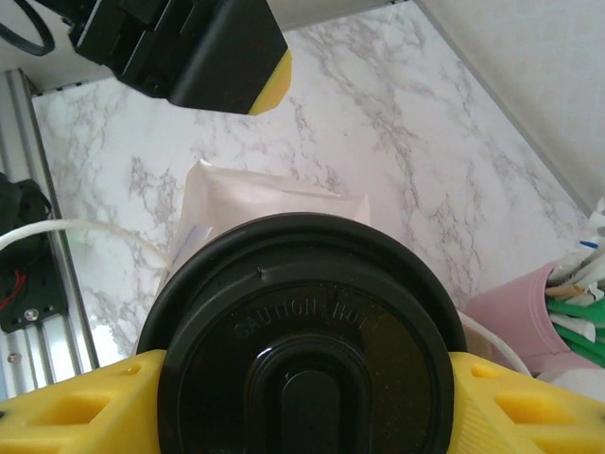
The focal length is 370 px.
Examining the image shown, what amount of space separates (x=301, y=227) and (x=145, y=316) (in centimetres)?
42.4

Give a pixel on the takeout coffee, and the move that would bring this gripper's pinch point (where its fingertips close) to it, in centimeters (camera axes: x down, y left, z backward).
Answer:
[301,326], offset (-1.4, 0.1, 1.0)

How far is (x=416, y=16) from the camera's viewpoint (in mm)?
715

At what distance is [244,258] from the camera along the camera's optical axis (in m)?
0.093

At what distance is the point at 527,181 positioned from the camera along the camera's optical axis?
1.914 feet

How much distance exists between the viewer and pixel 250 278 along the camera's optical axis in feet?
0.265

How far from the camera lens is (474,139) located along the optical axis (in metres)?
0.607

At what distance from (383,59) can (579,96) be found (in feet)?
1.011

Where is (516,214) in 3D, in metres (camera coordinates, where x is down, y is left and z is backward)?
(-0.024, -0.322, -0.557)

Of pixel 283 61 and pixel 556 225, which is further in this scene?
pixel 556 225

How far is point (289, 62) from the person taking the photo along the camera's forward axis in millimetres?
177

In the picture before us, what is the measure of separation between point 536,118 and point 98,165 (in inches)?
27.24

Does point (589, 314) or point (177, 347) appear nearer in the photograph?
point (177, 347)

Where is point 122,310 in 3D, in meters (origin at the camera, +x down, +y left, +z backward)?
(0.099, 0.222, -0.457)

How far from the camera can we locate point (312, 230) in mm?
96

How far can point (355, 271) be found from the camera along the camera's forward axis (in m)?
0.082

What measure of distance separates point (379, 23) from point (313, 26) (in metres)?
0.128

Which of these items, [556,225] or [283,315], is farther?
[556,225]
